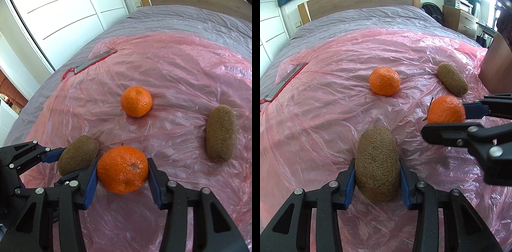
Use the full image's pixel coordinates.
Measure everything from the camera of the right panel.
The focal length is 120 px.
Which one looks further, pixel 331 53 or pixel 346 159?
pixel 331 53

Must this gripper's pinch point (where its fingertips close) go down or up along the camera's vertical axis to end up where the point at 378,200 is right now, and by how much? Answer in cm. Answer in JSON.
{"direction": "down", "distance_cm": 1.9}

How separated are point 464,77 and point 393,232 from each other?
0.280m

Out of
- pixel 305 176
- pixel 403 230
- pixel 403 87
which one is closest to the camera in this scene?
pixel 403 230

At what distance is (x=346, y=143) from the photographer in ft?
0.407

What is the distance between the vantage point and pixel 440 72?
183 millimetres

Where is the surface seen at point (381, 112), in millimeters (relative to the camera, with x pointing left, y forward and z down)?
(6, 146, -16)

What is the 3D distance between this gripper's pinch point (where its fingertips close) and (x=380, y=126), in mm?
41

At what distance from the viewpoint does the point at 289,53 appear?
1.197ft

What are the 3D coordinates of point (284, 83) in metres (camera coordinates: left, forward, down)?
(0.275, 0.221, -0.124)

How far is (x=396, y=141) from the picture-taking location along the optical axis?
0.410ft

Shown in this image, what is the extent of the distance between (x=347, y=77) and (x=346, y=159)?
134 mm

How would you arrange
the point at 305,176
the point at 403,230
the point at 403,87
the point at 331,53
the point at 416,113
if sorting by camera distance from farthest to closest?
the point at 331,53 > the point at 403,87 > the point at 416,113 > the point at 305,176 > the point at 403,230

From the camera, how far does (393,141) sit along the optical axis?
0.109 m

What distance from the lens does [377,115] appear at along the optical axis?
5.67 inches

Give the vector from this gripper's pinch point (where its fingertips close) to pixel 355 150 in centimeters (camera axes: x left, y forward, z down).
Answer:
(2.2, -0.7, -1.5)

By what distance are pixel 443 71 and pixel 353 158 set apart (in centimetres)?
19.7

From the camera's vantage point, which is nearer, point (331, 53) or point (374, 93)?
point (374, 93)

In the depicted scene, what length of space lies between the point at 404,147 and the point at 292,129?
0.150 meters

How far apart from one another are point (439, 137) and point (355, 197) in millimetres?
95

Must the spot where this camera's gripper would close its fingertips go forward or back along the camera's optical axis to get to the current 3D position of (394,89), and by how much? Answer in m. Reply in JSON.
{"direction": "forward", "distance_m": 0.028}

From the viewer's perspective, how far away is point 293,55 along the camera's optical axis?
31.2cm

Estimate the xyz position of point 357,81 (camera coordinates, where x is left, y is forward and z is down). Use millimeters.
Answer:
(44, 174, -71)

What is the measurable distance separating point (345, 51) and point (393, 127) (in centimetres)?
21.7

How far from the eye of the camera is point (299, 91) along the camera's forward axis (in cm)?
16.8

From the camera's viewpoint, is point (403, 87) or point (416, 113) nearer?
point (416, 113)

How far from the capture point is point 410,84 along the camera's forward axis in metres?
0.176
